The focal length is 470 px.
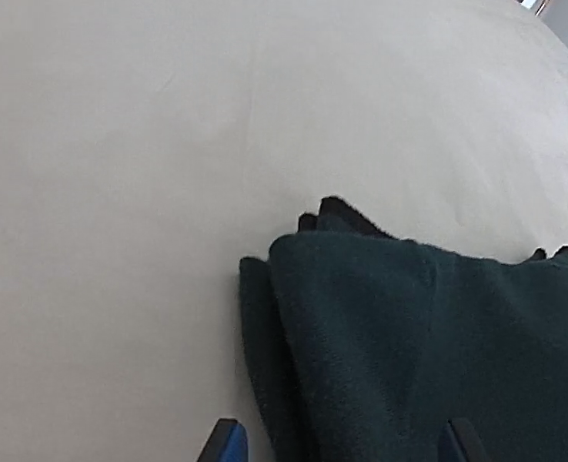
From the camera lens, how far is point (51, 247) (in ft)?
0.620

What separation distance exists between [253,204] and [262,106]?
0.096 metres

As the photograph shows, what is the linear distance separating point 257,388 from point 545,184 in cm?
39.9

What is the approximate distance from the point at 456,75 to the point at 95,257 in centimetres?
47.6

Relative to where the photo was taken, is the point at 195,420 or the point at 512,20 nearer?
the point at 195,420

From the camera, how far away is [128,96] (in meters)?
0.273

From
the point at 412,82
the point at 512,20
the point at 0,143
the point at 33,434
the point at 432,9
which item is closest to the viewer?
the point at 33,434

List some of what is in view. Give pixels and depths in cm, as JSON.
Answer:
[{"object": "white bed sheet", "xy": [34, 158], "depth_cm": 21.6}, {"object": "dark green fleece garment", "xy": [521, 376], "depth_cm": 19.6}]

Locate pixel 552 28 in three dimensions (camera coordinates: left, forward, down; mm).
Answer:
(-1607, 2384, -1343)

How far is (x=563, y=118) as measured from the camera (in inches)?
24.36

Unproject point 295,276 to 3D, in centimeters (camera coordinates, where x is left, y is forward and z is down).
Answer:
(-0.4, 18.3, 1.8)

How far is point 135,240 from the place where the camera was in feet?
0.682

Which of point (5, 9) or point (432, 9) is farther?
point (432, 9)

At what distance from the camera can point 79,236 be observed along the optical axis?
7.81 inches

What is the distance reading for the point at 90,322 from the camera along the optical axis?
174 mm

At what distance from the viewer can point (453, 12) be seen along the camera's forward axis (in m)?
0.734

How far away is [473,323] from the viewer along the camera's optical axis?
0.682 ft

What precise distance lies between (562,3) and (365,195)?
299.3 cm
